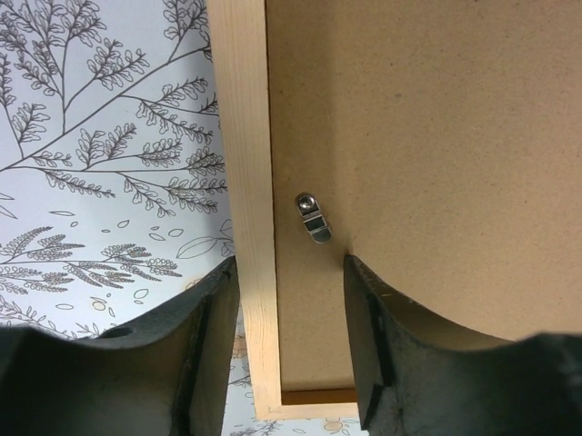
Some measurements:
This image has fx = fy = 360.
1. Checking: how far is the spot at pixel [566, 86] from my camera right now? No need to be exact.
Approx. 12 centimetres.
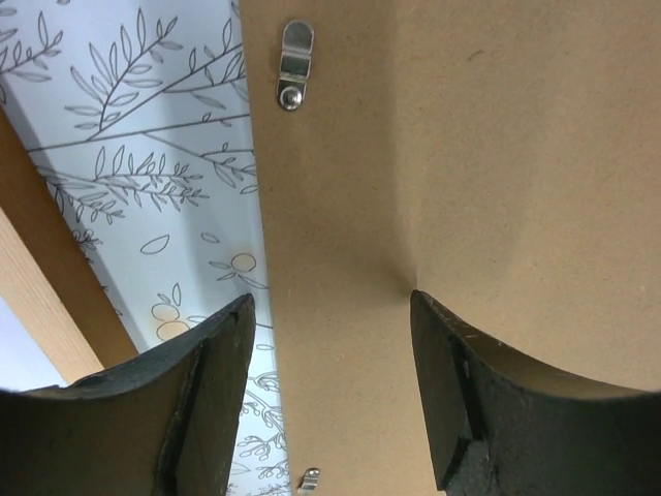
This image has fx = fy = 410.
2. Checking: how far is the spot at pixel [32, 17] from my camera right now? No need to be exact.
Approx. 10 centimetres.
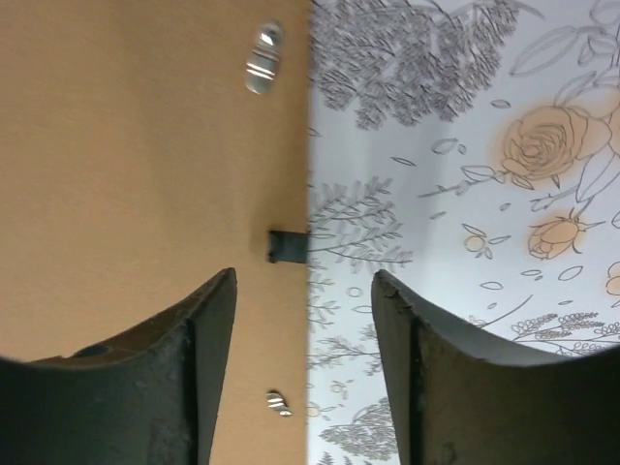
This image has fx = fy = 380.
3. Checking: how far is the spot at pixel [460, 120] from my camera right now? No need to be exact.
Approx. 13 centimetres.
